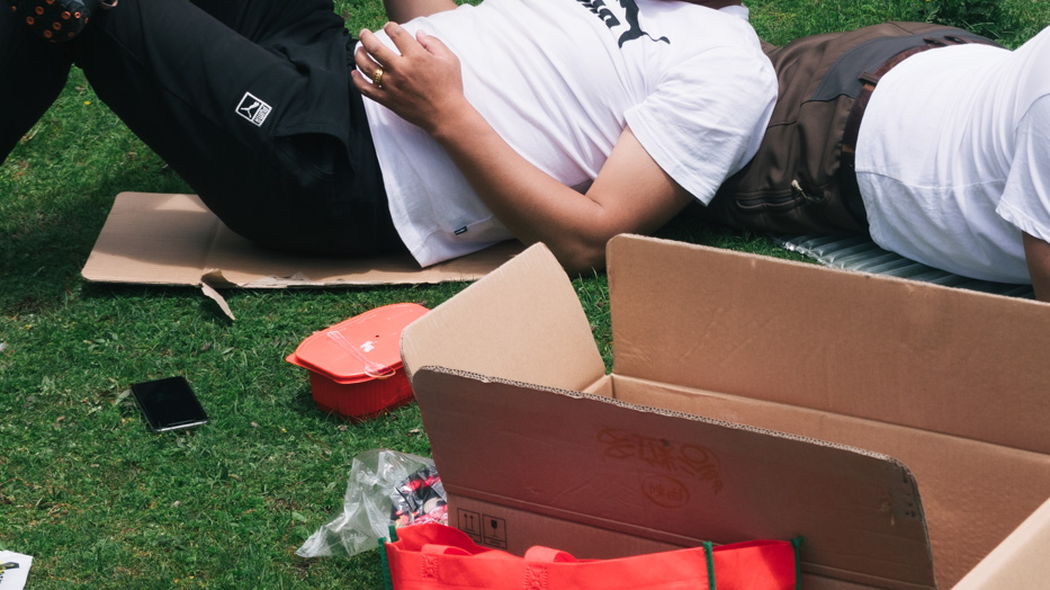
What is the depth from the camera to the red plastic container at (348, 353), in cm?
276.6
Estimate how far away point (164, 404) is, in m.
2.789
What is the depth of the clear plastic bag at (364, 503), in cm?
239.8
